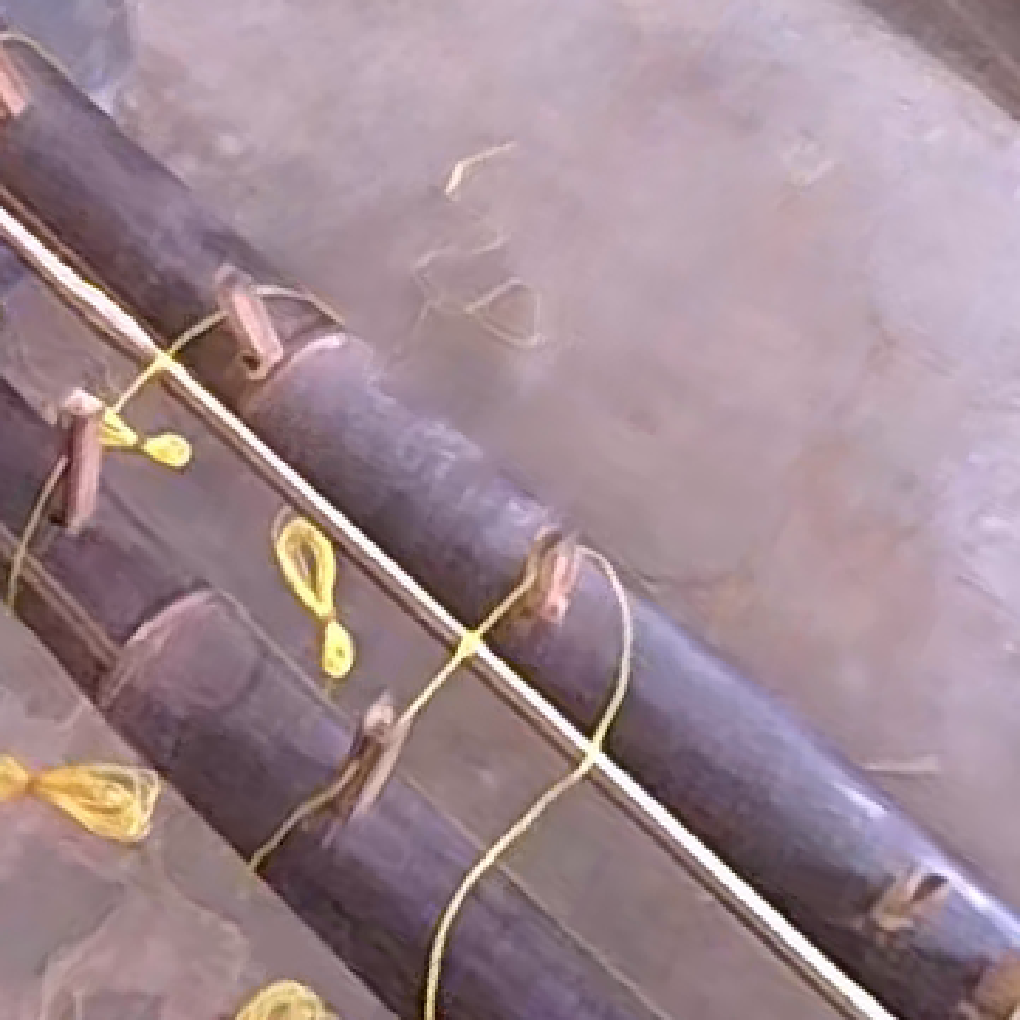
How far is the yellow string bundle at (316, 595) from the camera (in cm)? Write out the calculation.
Opposite edges: (285, 509), (350, 672)
Real span ~ 10.0 cm
Span in pixels = sqrt((350 - 285)**2 + (672 - 509)**2) = 175 px
Focal length ~ 1600 px
Distance from the camera = focal length * real span / span in pixels = 1600 * 10.0 / 175 = 91.4 cm
